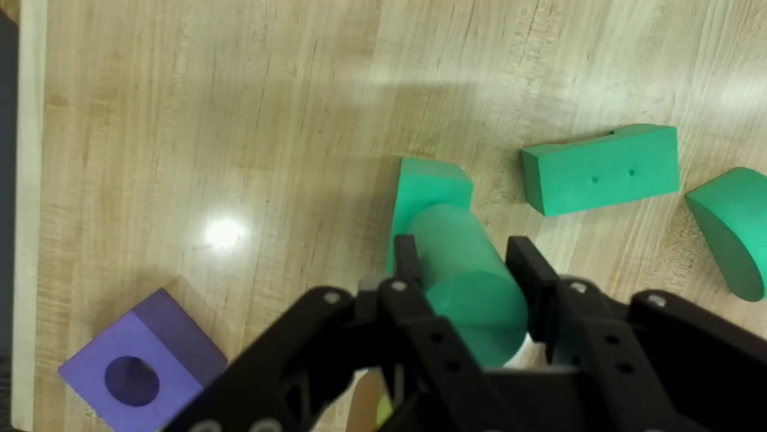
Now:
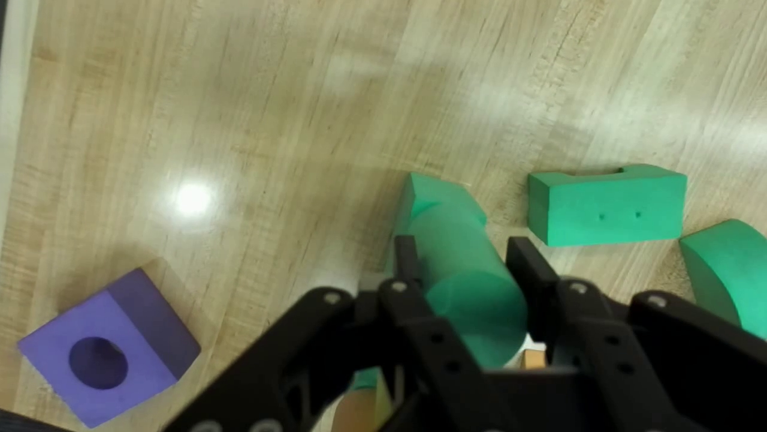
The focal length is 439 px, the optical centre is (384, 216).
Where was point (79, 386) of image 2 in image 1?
[117, 405]
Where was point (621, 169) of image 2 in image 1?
[611, 132]
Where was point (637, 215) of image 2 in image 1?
[631, 173]
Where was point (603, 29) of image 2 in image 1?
out of view
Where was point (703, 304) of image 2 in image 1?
[720, 258]
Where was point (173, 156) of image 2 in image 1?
[180, 179]
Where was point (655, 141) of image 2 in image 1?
[643, 100]
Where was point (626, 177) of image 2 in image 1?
[615, 138]
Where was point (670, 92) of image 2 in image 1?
[651, 49]
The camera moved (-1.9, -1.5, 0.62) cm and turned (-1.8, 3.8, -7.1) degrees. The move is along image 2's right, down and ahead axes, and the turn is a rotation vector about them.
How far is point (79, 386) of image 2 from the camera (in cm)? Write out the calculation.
Match in image 1: (117, 405)
Lens distortion: small
Corrected for the turn = (117, 405) rotated by (1.8, -3.8, 7.1) degrees = (57, 360)
Shift in y = 360 - 386 = -26 px
Pixels from centre = 360 - 216 = 144 px
Depth = (focal length × move down - pixels from centre × move ahead) / shift = (439 × (-1.5) - 144 × 0.62) / (-26) = (-658.5 - 89.28) / (-26) = -747.78 / (-26) = 28.8 cm
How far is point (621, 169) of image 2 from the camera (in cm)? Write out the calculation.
Match in image 1: (611, 132)
Lens distortion: small
Corrected for the turn = (611, 132) rotated by (1.8, -3.8, 7.1) degrees = (586, 147)
Shift in x = 586 - 621 = -35 px
Pixels from centre = 586 - 384 = 202 px
Depth = (focal length × move right - pixels from centre × move ahead) / shift = (439 × (-1.9) - 202 × 0.62) / (-35) = (-834.1 - 125.24) / (-35) = -959.34 / (-35) = 27.4 cm
